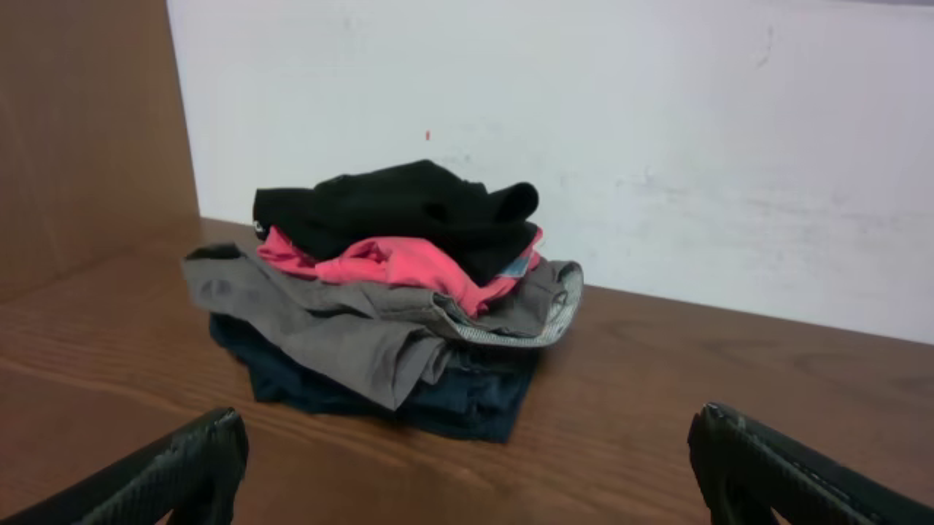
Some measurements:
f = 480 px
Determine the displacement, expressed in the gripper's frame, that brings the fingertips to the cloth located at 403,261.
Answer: The hand-frame displacement from the fingertips to the cloth located at 403,261 is 0.043 m to the left, 0.062 m down and 0.204 m forward.
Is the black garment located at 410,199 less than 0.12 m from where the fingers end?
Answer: no
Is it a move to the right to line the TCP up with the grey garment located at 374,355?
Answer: no
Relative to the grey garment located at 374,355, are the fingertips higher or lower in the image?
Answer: The fingertips are lower in the image.
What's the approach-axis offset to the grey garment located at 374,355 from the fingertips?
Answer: The along-axis distance from the fingertips to the grey garment located at 374,355 works out to 0.167 m.
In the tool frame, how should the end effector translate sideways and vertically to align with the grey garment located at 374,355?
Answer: The in-plane displacement from the gripper axis to the grey garment located at 374,355 amounts to 0.059 m to the left and 0.107 m down.
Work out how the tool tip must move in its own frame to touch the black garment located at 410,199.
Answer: Measured from the fingertips in the tool frame, the black garment located at 410,199 lies 0.046 m to the left, 0.044 m down and 0.277 m forward.
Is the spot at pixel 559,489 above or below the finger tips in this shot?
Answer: In the shot, the spot at pixel 559,489 is below the finger tips.
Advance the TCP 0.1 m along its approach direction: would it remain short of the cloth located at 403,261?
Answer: yes
